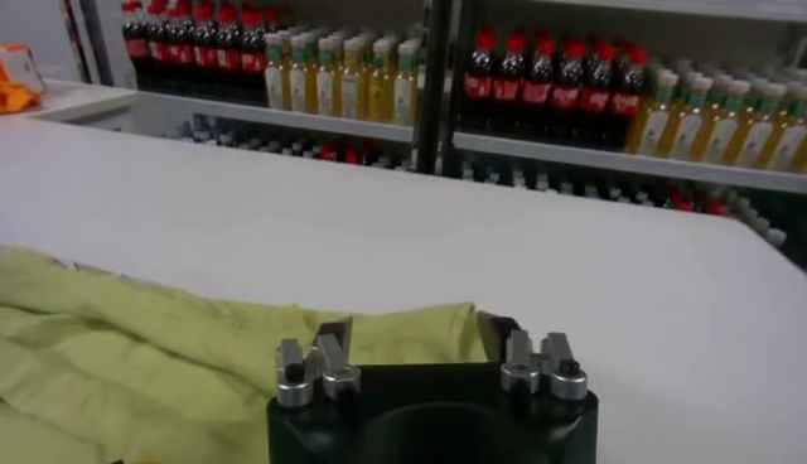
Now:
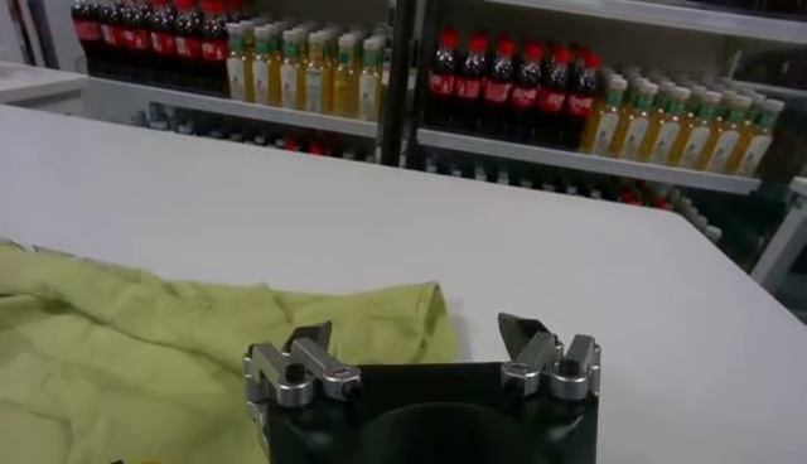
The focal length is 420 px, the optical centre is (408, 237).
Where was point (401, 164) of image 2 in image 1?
[437, 169]
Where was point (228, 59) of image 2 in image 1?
[266, 69]
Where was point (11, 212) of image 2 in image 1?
[66, 230]
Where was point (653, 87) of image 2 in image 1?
[707, 82]
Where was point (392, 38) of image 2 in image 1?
[428, 41]
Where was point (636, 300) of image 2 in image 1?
[695, 321]
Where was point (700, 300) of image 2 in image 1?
[770, 321]
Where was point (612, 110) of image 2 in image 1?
[660, 107]
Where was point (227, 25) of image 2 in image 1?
[265, 36]
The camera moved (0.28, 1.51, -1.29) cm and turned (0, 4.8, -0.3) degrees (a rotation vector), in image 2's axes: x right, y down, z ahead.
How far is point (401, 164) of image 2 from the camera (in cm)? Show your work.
In image 1: (437, 169)
Lens distortion: small
With the camera's turn undone = (437, 169) rotated by (0, -4.8, 0.3) degrees = (402, 169)
Parallax in y = 169 - 164 = 5 px, too small to triangulate
Depth ≈ 107.2 cm
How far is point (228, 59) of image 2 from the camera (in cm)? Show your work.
In image 1: (266, 69)
Lens distortion: small
With the camera's turn undone = (266, 69) rotated by (0, -4.8, 0.3) degrees = (226, 63)
Parallax in y = 63 - 59 = 4 px, too small to triangulate
Depth ≈ 110.1 cm
